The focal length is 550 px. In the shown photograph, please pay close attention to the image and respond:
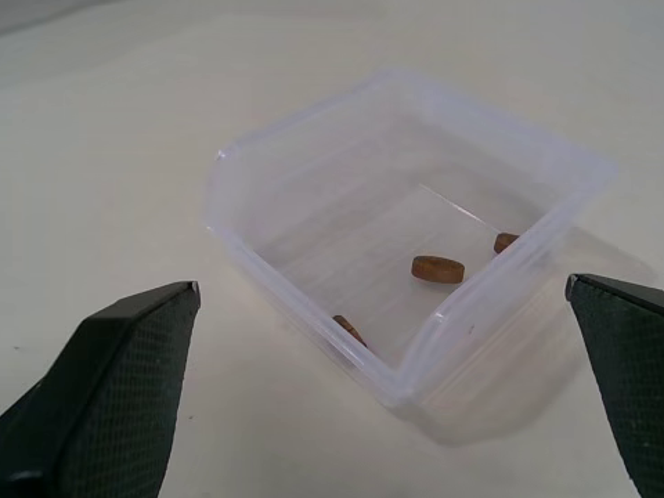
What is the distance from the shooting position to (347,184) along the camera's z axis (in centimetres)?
24.7

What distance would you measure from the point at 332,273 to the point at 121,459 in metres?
0.15

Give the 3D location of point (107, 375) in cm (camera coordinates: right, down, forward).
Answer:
(-2.7, 1.5, 6.7)

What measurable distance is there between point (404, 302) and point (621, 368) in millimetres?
120

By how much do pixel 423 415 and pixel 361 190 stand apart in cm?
11.1

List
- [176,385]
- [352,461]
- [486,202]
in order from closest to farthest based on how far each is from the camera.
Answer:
[176,385], [352,461], [486,202]

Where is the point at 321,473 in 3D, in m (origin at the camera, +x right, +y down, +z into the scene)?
(-0.003, 0.063, 0.153)

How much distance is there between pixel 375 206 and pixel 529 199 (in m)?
0.07

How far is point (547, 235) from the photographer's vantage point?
0.21 metres

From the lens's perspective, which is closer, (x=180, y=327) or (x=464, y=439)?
(x=180, y=327)

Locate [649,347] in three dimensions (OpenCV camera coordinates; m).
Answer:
(0.046, 0.014, 0.078)

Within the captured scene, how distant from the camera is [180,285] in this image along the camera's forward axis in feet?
0.33

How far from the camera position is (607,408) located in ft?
0.29

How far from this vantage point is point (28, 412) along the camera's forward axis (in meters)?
0.06

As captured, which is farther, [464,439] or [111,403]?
[464,439]

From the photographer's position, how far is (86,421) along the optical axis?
6.2cm

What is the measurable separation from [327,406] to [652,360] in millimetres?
109

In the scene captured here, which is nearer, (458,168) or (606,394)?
(606,394)

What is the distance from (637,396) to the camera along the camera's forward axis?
0.08m

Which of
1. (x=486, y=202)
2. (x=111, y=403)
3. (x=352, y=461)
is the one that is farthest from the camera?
(x=486, y=202)

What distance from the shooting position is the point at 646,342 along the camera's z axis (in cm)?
7.8

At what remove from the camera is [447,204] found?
24.1cm

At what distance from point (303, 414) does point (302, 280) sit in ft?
0.19
